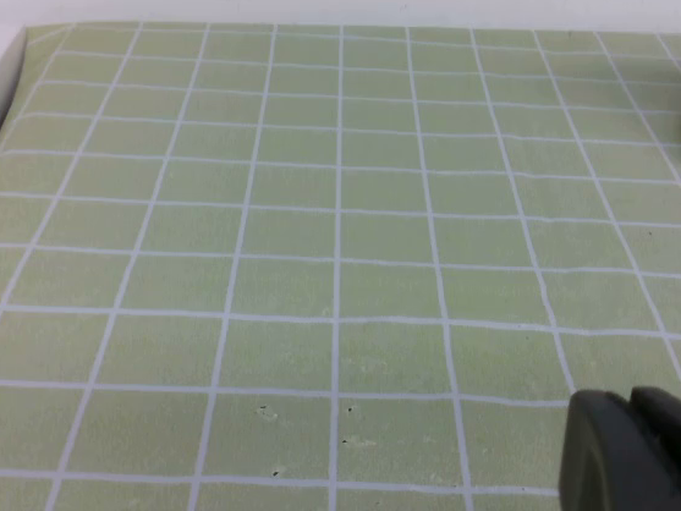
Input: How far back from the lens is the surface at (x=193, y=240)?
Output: ~37.0 centimetres
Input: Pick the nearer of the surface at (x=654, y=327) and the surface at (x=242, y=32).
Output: the surface at (x=654, y=327)
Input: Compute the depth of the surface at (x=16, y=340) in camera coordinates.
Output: ~31.5 centimetres
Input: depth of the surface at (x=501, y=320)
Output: ~33.7 centimetres
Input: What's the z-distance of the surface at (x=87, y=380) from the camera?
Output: ~30.1 centimetres
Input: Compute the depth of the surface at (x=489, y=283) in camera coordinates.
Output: ~35.5 centimetres
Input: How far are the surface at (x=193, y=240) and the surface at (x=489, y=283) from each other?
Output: ~14.7 centimetres
